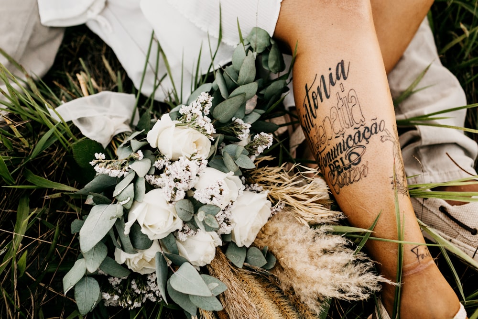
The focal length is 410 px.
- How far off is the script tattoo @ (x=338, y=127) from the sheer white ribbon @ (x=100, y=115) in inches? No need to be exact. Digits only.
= 14
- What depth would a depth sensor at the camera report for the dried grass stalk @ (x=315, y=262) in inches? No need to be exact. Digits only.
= 20
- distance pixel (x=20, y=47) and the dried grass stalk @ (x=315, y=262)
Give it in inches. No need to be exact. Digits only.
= 22
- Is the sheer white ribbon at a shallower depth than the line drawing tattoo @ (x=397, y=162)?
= nope
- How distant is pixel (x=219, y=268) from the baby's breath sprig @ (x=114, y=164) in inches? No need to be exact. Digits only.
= 8
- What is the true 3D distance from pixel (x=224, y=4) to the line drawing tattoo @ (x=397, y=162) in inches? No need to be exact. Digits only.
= 13
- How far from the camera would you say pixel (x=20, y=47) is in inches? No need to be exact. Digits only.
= 26
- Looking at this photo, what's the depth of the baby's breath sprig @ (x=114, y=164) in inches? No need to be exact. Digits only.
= 20
